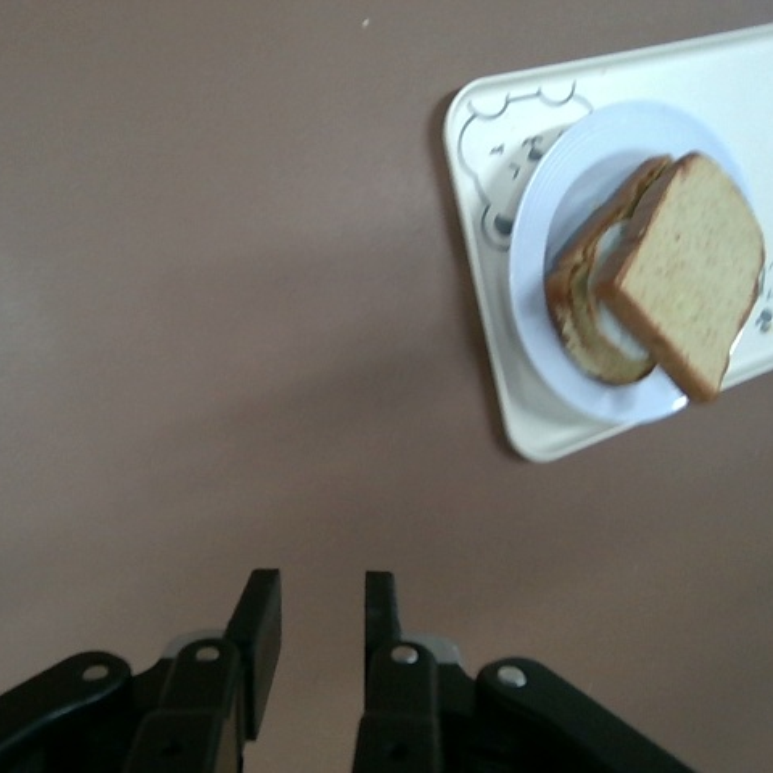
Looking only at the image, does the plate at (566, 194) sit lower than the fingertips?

No.

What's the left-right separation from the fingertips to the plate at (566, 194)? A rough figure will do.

0.15 m right.

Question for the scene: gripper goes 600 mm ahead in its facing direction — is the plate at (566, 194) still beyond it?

No.

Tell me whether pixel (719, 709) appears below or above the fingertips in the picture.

Below.

